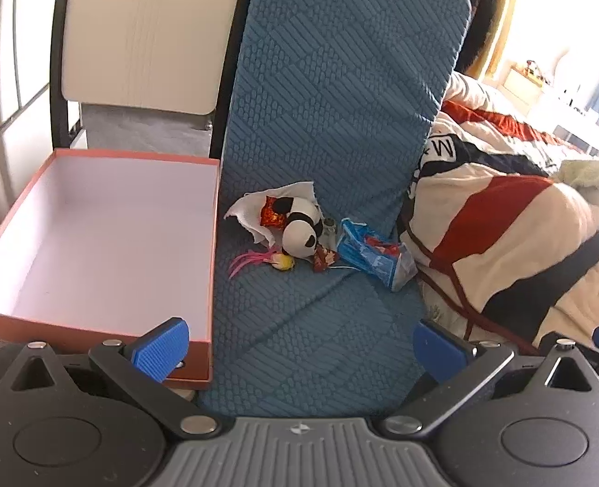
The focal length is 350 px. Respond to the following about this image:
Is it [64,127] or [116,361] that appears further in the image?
[64,127]

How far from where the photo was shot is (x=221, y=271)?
0.534 meters

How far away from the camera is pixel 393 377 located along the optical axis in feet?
1.524

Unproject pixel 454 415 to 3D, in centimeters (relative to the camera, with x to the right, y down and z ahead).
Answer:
(3.3, 3.7, 6.2)

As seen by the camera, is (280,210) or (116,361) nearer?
(116,361)

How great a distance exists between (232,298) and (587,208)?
1.989 ft

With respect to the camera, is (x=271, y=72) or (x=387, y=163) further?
(x=387, y=163)

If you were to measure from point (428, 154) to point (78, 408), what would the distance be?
644 millimetres

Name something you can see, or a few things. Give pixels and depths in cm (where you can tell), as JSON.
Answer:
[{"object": "blue padded chair seat", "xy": [284, 321], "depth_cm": 49.0}, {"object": "empty orange box", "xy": [85, 321]}, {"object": "white tissue", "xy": [256, 210], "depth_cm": 59.7}, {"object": "blue plastic wrapper", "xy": [372, 254], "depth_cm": 57.0}, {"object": "panda plush", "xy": [303, 230], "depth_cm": 53.8}]

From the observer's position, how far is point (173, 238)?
0.556 metres

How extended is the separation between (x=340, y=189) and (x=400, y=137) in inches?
5.65

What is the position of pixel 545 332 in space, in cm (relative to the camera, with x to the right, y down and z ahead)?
(32.7, 12.0, 36.6)

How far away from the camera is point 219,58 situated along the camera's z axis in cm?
47.1

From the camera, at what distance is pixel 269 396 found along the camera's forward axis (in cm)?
40.3

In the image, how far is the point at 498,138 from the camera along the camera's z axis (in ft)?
2.305

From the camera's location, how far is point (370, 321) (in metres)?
0.535

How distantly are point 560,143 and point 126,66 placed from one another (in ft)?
4.888

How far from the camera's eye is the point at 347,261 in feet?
2.003
